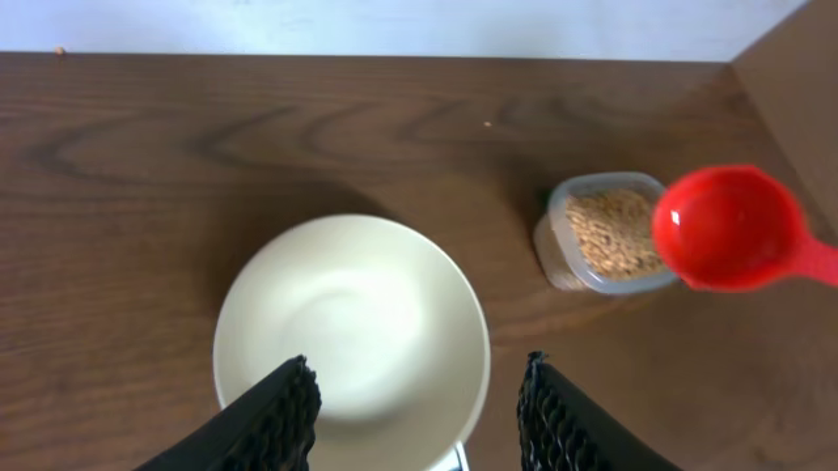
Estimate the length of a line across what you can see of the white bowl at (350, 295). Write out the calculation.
Real size ≈ 16.5 cm
Opposite edges: (215, 342), (487, 342)
Apparent size = 487 - 215 = 272 px
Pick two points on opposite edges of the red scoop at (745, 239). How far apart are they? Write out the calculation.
Real size ≈ 6.5 cm
Opposite edges: (745, 166), (745, 291)
Apparent size = 291 - 166 = 125 px
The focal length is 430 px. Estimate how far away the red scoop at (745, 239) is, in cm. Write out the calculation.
Depth = focal length * real size / apparent size = 430 * 6.5 / 125 = 22.4 cm
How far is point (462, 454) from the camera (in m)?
0.332
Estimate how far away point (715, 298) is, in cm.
52.9
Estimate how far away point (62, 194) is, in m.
0.319
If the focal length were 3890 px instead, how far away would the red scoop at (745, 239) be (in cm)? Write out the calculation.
Depth = focal length * real size / apparent size = 3890 * 6.5 / 125 = 202.3 cm
